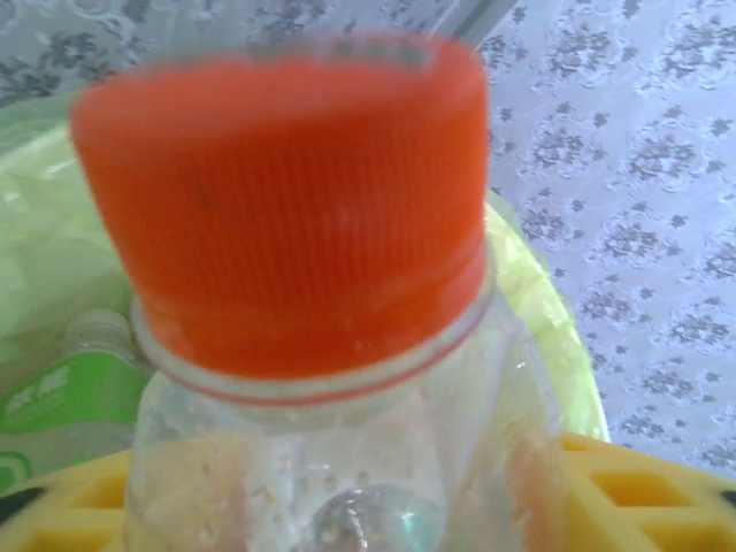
the yellow-green bag at (x=534, y=311) left-right relation to gripper: right
end effector to the yellow-green bag at (x=534, y=311) axial: 13.4 cm
